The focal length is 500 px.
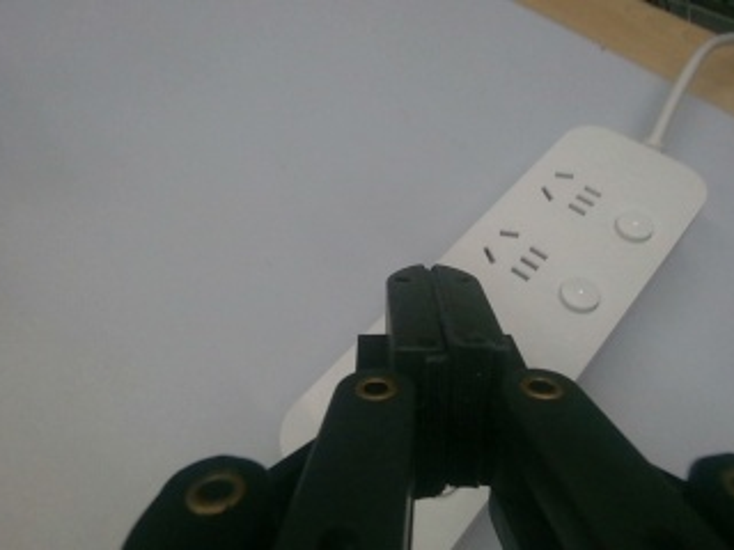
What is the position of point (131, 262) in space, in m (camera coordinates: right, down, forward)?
(-0.112, -0.006, 0.239)

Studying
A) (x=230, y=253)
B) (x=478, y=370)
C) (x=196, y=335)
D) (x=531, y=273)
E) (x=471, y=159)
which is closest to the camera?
(x=478, y=370)

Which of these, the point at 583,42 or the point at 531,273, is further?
the point at 583,42

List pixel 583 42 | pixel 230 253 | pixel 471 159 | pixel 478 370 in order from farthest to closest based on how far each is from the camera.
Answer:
pixel 583 42, pixel 471 159, pixel 230 253, pixel 478 370

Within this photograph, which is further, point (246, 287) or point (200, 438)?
point (246, 287)

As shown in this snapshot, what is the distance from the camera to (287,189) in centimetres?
25.6

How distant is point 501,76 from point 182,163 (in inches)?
7.39

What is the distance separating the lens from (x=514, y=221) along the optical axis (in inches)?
7.87

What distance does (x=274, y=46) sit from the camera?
1.054ft

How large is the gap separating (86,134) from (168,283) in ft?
0.418

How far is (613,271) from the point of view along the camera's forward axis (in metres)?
0.185

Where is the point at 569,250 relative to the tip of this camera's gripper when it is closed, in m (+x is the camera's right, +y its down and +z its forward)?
(0.068, -0.018, 0.079)

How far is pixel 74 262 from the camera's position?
0.241 meters

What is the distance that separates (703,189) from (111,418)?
0.259m

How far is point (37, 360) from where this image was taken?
21.4cm

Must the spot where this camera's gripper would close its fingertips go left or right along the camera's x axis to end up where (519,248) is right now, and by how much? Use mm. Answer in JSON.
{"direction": "right", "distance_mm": 49}

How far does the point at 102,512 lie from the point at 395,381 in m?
0.163

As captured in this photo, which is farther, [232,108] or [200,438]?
[232,108]

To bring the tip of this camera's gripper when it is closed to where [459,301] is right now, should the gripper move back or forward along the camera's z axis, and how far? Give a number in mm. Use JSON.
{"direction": "back", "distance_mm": 23}

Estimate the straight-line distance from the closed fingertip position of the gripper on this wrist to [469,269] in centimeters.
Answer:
8.3

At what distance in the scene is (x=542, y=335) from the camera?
17.2cm

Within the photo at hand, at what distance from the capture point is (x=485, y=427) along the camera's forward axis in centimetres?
7.6

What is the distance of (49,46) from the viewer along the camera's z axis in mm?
341

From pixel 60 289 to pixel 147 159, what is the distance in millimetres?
86

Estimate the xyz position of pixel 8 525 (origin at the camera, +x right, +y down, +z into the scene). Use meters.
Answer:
(-0.129, 0.090, 0.179)

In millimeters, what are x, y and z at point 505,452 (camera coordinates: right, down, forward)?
(19, 24, 68)

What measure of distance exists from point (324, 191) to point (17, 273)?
0.153 m
